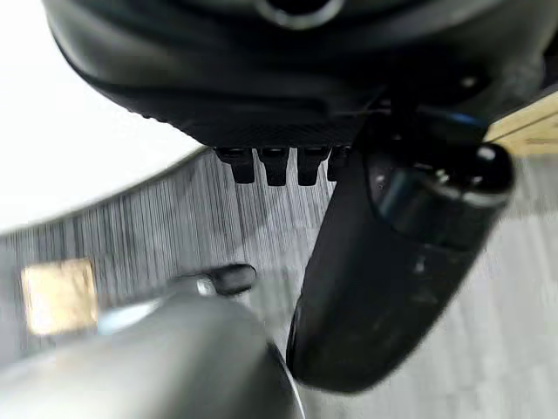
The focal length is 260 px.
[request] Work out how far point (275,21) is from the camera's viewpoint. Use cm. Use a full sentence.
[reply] Point (275,21) sits 4.3 cm from the camera.
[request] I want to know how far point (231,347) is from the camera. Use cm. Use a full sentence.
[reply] The estimated depth of point (231,347) from the camera is 8.9 cm.
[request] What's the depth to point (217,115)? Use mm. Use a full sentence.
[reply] The estimated depth of point (217,115) from the camera is 68 mm.
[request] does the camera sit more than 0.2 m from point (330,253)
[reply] no
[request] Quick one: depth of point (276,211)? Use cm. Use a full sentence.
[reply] Seen from the camera, point (276,211) lies at a depth of 66.7 cm.
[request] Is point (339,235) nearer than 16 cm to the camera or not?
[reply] yes
